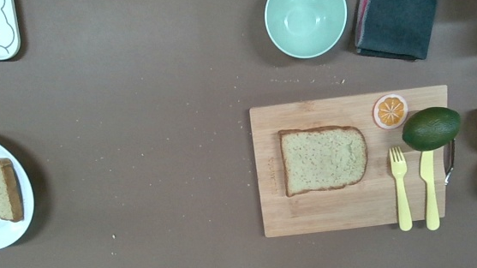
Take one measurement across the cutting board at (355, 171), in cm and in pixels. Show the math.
Physical span ≈ 23.6 cm
Edges: (347, 96), (362, 226)
Span in pixels = √((362 − 347)² + (226 − 96)²) = 131 px
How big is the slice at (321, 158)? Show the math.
Physical span ≈ 13.8 cm
Edges: (284, 163), (366, 153)
Span in pixels = √((366 − 284)² + (163 − 153)²) = 83 px
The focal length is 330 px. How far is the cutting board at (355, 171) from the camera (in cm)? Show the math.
Distance from the camera = focal length × physical span / span in pixels = 330 × 23.6 / 131 = 59.5 cm
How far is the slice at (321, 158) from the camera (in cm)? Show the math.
Distance from the camera = focal length × physical span / span in pixels = 330 × 13.8 / 83 = 54.9 cm
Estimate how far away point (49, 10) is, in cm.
53.5
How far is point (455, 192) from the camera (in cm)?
59.8
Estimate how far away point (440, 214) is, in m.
0.59
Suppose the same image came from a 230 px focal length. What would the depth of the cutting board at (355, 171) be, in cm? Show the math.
Distance from the camera = focal length × physical span / span in pixels = 230 × 23.6 / 131 = 41.4 cm
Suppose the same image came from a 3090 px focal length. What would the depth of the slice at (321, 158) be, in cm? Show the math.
Distance from the camera = focal length × physical span / span in pixels = 3090 × 13.8 / 83 = 513.8 cm
